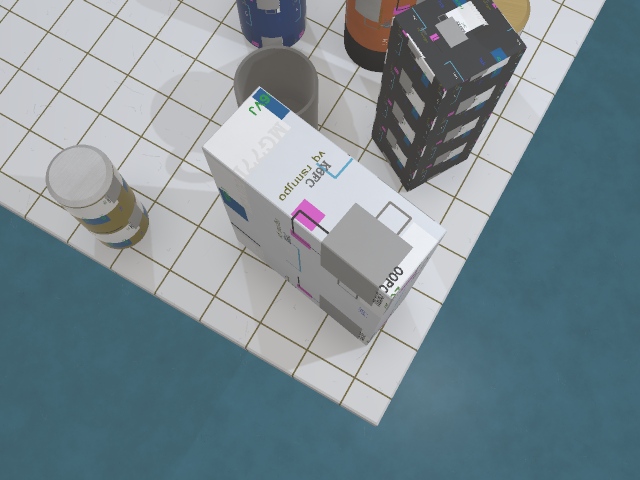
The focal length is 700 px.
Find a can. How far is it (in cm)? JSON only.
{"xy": [97, 196], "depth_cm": 55.1}
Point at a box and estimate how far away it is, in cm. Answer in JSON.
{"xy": [319, 215], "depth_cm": 44.9}
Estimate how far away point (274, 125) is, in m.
0.466
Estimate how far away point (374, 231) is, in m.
0.447
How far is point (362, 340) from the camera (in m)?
0.641
